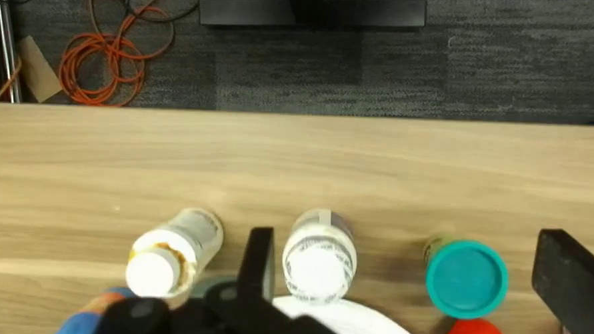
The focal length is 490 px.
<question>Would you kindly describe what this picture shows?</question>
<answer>A view from above of a light wooden table with two white-capped containers, a teal-lidded container and parts of a black gripper, with a dark carpeted floor and a coiled orange cable beyond.</answer>
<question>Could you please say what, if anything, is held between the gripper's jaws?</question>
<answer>Nothing appears to be held</answer>
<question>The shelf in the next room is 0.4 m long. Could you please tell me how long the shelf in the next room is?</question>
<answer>0.4 m</answer>
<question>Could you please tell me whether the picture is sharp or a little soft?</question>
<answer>A little soft</answer>
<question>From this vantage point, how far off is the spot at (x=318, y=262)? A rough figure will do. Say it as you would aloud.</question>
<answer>one foot</answer>
